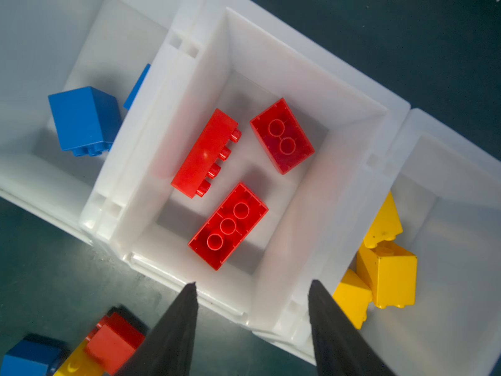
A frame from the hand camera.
[request] If the arms must not cross, with one working from the image's left and the other from its right, which object goes to the left arm, the blue lego located at (x=85, y=110) or the yellow lego located at (x=385, y=265)?
[reply] the blue lego
[request] Which of the blue lego located at (x=85, y=110) or the yellow brick located at (x=352, y=295) sits with a smaller gap to the image's upper border?
[reply] the blue lego
[request] If the gripper drifted off the blue lego located at (x=85, y=110) and ended up over the yellow brick located at (x=352, y=295), which way did it drift, right or left?
[reply] right
[request] Which of the yellow lego located at (x=385, y=265) or the blue lego located at (x=85, y=110) survives longer if the picture is cropped downward from its top?
[reply] the yellow lego
[request] If the yellow lego located at (x=385, y=265) were slid sideways to the nearer side edge of the photo, which edge would it reach, right or left?
[reply] right
[request] As the wrist camera sees it, which direction, left or right, brings the gripper toward contact with the yellow brick located at (x=352, y=295)?
[reply] right
